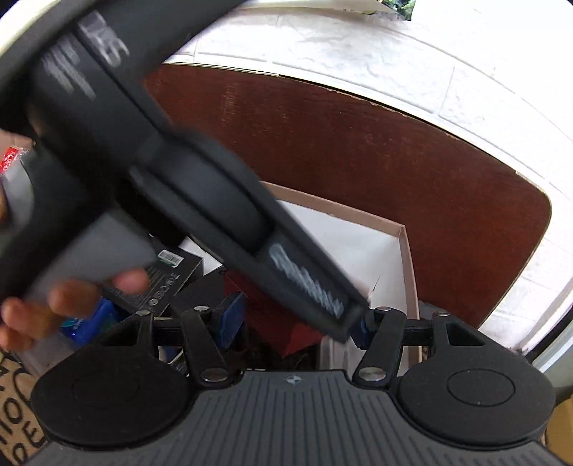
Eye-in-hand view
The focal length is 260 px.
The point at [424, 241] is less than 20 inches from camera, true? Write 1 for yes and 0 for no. 1
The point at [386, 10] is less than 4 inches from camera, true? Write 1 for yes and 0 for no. 0
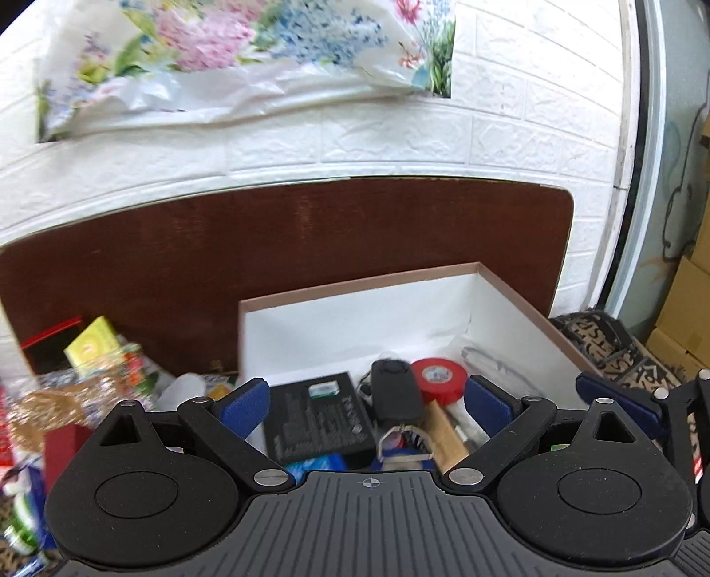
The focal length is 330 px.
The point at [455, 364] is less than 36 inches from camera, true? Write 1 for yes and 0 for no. 1
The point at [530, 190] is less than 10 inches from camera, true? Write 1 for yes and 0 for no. 0
